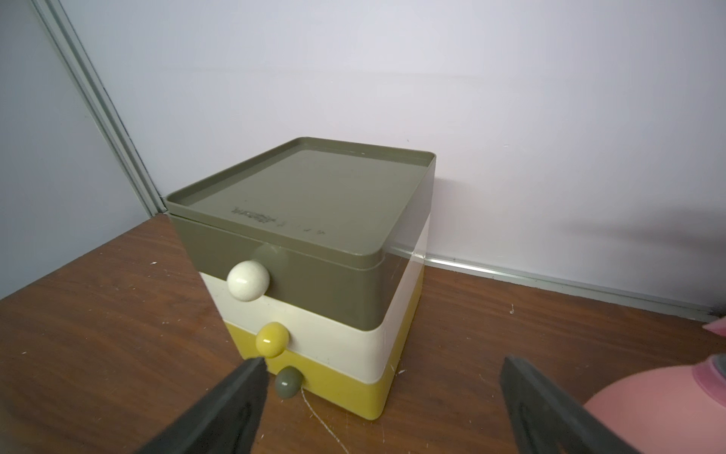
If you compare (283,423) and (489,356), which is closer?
(283,423)

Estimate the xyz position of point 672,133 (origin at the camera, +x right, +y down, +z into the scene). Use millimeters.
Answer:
(351, -106, 300)

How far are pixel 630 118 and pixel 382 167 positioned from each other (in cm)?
30.3

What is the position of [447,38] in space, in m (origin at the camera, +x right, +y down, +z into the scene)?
(0.091, -0.222, 0.318)

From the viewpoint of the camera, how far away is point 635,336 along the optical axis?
358 millimetres

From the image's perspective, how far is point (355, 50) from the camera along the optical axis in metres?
0.352

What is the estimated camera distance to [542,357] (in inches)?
13.05

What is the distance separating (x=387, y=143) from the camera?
405 mm

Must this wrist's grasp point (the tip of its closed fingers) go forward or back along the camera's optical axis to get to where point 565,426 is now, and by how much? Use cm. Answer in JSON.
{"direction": "back", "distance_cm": 3.3}

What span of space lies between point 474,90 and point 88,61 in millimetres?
713

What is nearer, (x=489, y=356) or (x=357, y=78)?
(x=489, y=356)

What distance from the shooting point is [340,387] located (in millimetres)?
257

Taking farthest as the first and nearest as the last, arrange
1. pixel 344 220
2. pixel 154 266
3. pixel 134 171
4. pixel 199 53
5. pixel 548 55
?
pixel 134 171 > pixel 154 266 > pixel 199 53 > pixel 548 55 > pixel 344 220

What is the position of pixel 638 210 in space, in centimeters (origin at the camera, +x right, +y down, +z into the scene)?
(36.0, -2.3, 34.7)

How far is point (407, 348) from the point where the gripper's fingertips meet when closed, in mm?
269

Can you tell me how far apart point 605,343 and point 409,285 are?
11.75 inches

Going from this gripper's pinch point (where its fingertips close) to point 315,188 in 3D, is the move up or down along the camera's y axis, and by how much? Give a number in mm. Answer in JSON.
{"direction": "up", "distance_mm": 86}

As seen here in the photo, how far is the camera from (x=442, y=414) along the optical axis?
28.1 centimetres

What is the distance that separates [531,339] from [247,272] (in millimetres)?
369

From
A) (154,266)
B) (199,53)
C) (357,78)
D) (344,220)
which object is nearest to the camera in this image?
(344,220)

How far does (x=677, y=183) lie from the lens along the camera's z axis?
12.62 inches

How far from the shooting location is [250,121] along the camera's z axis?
0.457 meters

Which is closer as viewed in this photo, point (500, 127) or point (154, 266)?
point (500, 127)

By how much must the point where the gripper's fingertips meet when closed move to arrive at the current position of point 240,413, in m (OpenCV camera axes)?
(-0.041, 0.001, -0.019)

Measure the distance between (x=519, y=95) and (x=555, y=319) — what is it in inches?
11.90

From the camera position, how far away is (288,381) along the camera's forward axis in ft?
0.870

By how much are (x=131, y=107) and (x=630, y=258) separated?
0.932 m
